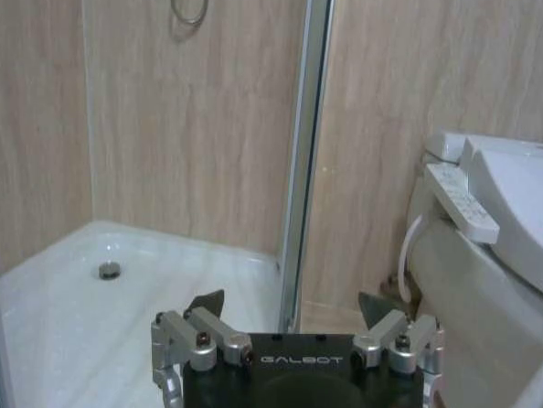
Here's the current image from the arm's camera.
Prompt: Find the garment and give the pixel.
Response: Can't see any garment.

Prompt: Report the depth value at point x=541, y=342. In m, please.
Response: 0.549

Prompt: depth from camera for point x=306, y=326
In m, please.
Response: 1.142

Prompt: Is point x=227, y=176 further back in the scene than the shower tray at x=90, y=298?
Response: Yes.

